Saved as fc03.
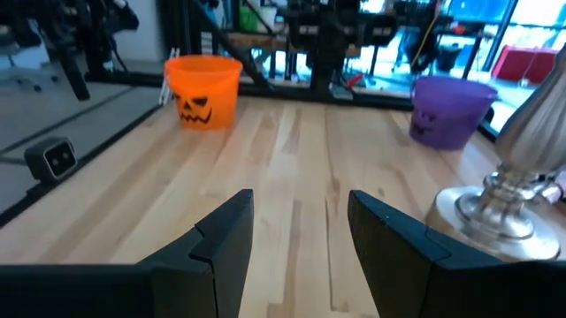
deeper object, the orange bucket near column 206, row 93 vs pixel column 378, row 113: Pixel column 378, row 113
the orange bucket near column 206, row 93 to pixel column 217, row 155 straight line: 12.5 cm
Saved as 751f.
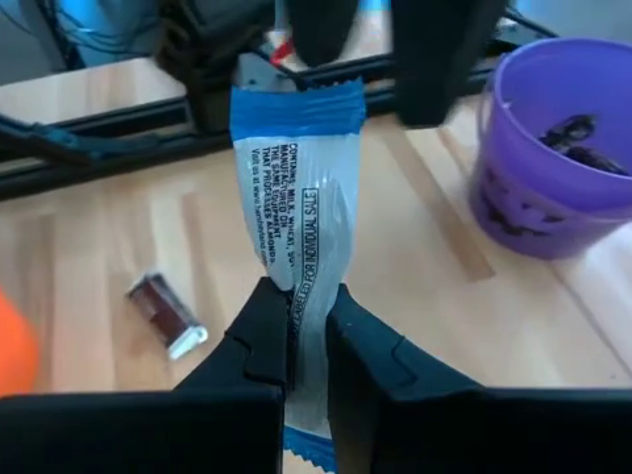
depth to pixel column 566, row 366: 32.2 cm
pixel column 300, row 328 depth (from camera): 9.6 cm
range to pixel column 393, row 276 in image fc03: 7.5 cm
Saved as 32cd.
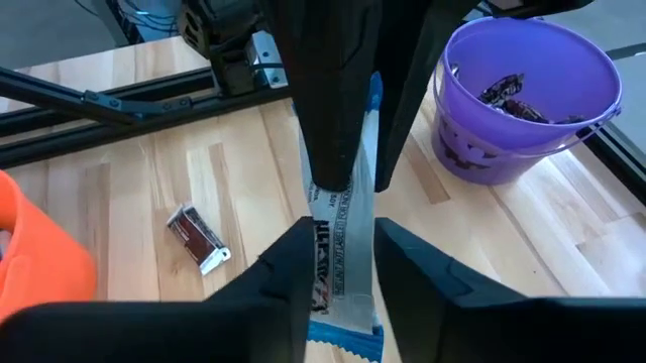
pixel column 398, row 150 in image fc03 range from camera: 53.5 cm
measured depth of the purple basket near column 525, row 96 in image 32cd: 36.1 cm
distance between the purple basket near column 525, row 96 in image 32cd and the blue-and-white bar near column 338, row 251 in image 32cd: 36.2 cm
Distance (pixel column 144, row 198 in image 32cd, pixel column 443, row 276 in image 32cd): 36.5 cm
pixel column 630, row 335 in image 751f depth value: 33.8 cm
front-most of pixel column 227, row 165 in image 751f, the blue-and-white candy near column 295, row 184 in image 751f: The blue-and-white candy near column 295, row 184 in image 751f
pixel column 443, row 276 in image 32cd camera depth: 6.7 cm
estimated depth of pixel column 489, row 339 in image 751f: 33.1 cm
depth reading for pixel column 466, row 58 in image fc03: 404.1 cm
